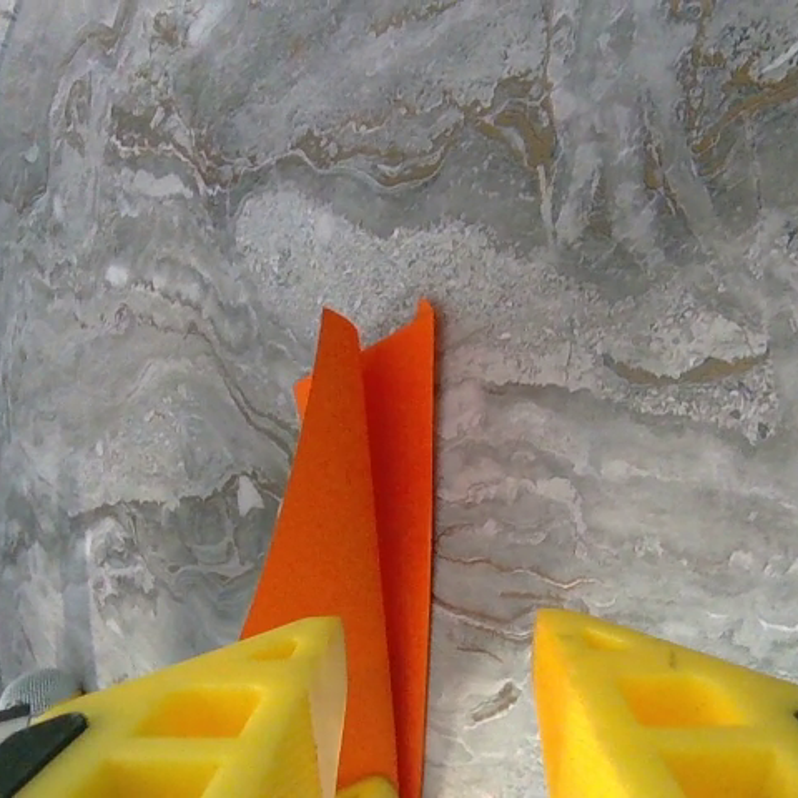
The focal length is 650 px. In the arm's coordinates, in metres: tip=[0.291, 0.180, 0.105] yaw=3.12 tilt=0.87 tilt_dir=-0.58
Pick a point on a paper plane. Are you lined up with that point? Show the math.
Paper plane: at (358, 499)
Spot straight below the gripper: (700, 536)
Offset right in the picture: about -0.098 m
Offset up in the picture: about 0.002 m
Picture right, in the arm's axes = (cos(yaw), sin(yaw)) = (cos(3.12), sin(3.12)) = (-1.000, 0.022)
Picture up, in the arm's axes = (-sin(yaw), cos(yaw)) = (-0.022, -1.000)
Move = offset right * picture right + offset up * picture up = -0.098 * (-1.000, 0.022) + 0.002 * (-0.022, -1.000) = (0.098, -0.004) m
Goal = tip + move = (0.291, 0.180) + (0.098, -0.004) = (0.389, 0.176) m
Distance to move = sqrt(0.098^2 + (-0.004)^2) = 0.098 m
Lined up (within 0.02 m)? 0.098 >= 0.02, so no
